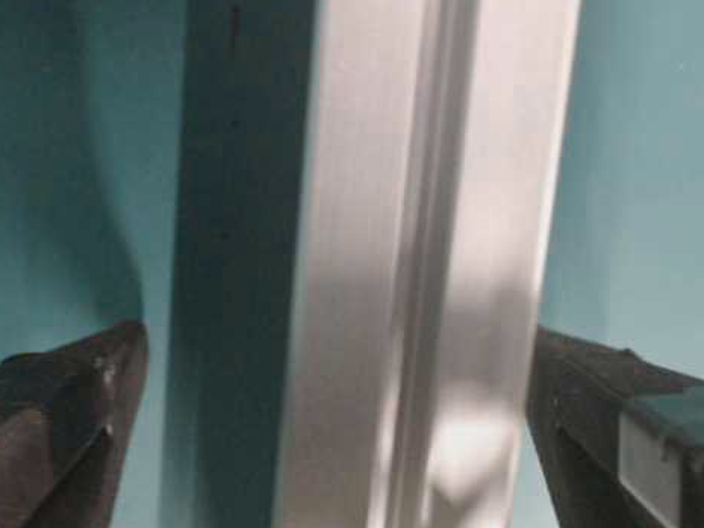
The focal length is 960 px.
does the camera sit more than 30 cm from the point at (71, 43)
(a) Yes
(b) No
b
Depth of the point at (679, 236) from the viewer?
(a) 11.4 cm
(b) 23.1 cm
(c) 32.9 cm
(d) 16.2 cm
d
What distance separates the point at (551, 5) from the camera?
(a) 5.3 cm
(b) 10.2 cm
b
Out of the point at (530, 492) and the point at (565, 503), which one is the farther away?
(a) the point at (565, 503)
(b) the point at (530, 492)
b
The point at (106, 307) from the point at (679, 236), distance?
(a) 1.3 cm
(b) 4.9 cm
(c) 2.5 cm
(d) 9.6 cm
d
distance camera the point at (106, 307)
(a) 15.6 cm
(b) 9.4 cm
a
